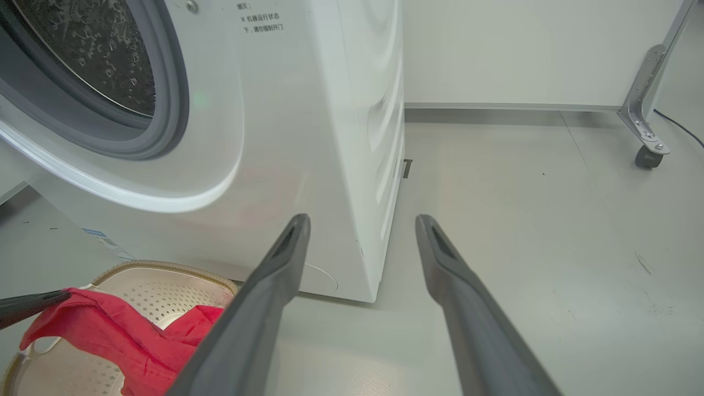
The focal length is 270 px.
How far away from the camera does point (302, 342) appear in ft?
1.384

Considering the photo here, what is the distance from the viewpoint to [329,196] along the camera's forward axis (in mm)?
262

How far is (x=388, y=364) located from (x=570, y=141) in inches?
28.07

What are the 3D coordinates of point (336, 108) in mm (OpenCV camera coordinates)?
(-10, -67, 201)

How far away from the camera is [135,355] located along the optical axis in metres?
0.280

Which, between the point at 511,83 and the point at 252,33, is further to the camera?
the point at 511,83

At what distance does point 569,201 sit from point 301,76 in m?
0.617

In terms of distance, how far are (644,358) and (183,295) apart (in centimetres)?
68.1

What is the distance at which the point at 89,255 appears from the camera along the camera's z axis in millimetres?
619

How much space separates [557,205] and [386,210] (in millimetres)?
375

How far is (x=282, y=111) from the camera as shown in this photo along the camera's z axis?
203mm

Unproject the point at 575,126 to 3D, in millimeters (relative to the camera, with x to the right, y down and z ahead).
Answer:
(624, -200, 728)

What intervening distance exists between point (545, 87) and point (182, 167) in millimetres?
822

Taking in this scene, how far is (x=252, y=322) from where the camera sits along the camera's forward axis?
0.201 ft

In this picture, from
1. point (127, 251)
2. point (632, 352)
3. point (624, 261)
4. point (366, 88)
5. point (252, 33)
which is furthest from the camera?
point (127, 251)

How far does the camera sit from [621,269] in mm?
431

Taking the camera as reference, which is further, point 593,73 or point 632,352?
point 593,73

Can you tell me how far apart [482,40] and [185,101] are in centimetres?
67.7

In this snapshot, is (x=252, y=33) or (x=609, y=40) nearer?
(x=252, y=33)

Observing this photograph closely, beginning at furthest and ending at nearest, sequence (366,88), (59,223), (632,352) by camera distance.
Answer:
(59,223) → (632,352) → (366,88)

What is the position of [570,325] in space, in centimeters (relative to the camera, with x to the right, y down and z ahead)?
(32.4, 18.5, 38.5)

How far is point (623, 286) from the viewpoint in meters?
0.412

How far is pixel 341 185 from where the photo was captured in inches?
9.73
